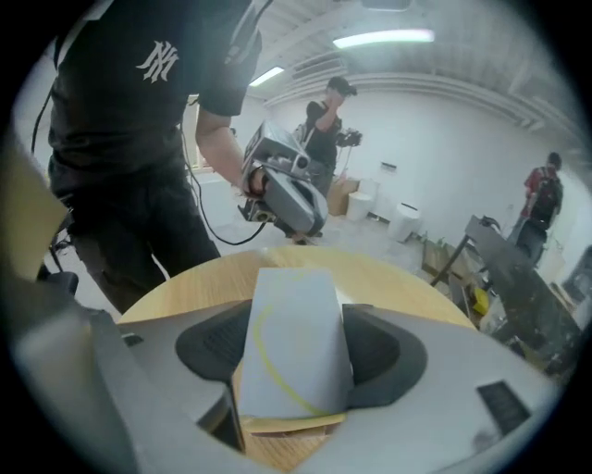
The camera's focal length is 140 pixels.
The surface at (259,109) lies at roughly 349.0 centimetres from the camera.
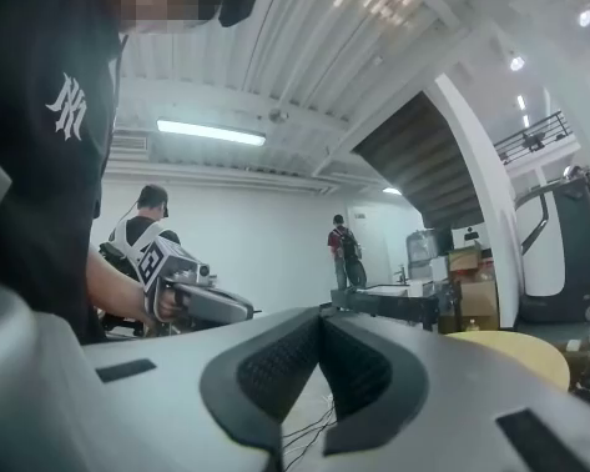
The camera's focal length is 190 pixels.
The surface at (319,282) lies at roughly 343.5 centimetres from the camera.
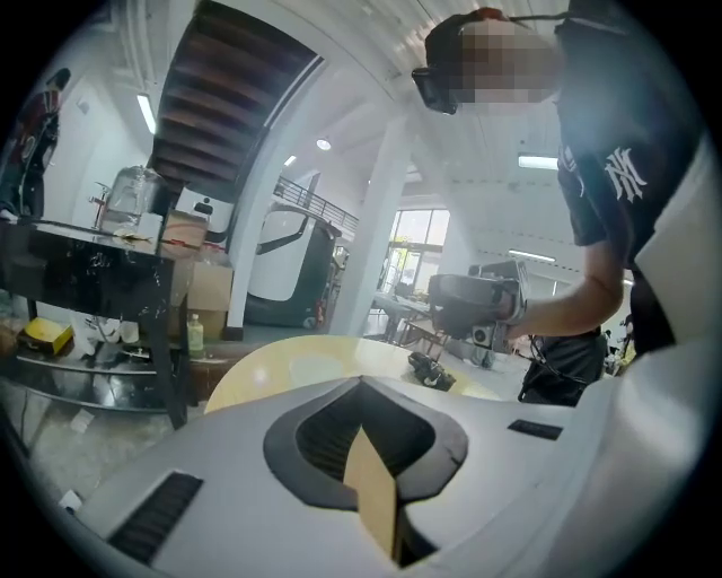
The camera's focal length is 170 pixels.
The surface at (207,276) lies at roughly 74.6 centimetres from the camera.
